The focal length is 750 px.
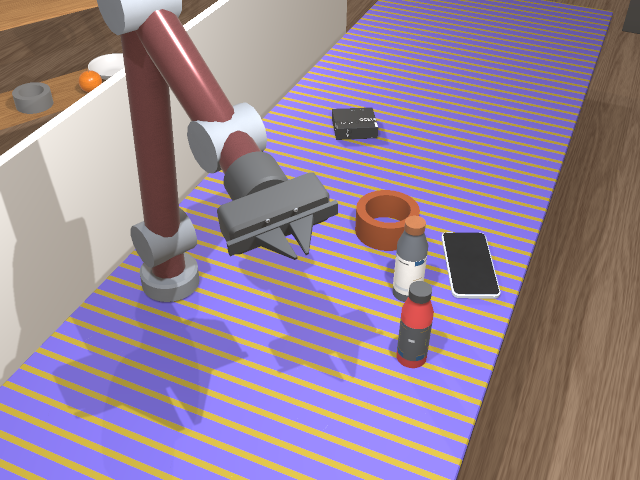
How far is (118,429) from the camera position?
0.959 meters

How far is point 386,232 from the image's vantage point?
121.3 cm

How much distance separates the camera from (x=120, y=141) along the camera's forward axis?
1.414 metres

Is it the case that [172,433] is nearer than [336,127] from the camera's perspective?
Yes

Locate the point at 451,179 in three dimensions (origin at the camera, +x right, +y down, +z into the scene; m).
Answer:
(0.246, -0.113, 1.399)

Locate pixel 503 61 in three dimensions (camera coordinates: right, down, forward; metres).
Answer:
(0.437, -0.425, 1.778)

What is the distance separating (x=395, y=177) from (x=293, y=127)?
0.863ft

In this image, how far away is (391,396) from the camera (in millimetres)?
1006

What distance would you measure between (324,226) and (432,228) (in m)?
0.186

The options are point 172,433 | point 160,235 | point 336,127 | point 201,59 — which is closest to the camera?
point 201,59

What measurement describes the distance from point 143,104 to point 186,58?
9.7 centimetres

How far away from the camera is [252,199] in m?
0.822

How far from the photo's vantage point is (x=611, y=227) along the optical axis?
7.821 ft

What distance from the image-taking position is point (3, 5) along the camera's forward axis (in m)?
2.200

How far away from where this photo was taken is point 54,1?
2.227 metres

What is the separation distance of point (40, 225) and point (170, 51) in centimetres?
54.7

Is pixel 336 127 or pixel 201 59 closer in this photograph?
pixel 201 59
